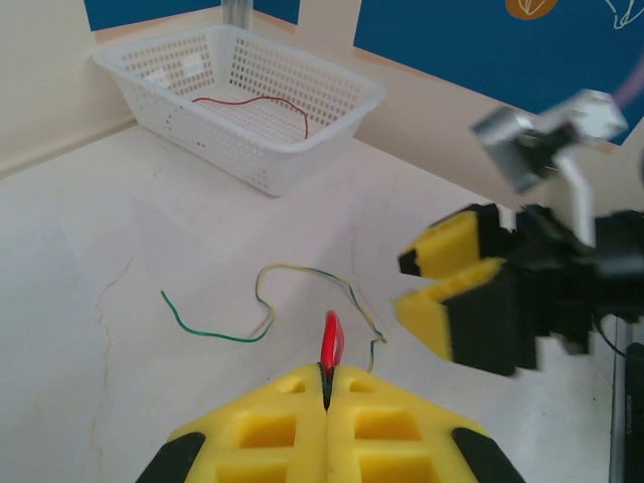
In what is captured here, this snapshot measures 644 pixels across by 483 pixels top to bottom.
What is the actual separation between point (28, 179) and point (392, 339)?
475 mm

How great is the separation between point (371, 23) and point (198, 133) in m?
0.324

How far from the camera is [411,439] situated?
0.069 m

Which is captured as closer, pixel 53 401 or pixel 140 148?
pixel 53 401

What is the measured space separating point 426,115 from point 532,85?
15.8cm

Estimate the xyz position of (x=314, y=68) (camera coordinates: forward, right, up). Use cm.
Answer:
(63.1, -1.3, 27.5)

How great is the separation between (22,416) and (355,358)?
272mm

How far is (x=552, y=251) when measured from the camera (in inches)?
7.67

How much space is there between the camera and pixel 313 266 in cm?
45.4

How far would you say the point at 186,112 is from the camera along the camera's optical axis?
0.469 m

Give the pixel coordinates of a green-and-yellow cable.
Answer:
[261,302]

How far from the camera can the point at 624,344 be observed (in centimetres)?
43.9

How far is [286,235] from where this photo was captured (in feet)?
1.581

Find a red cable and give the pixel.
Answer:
[332, 342]

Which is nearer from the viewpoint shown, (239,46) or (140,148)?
(140,148)

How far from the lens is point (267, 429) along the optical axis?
0.073 m

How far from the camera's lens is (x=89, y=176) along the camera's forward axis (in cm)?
50.3

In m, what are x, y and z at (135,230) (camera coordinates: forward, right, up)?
(0.450, -0.214, 0.011)

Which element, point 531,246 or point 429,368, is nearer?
point 531,246
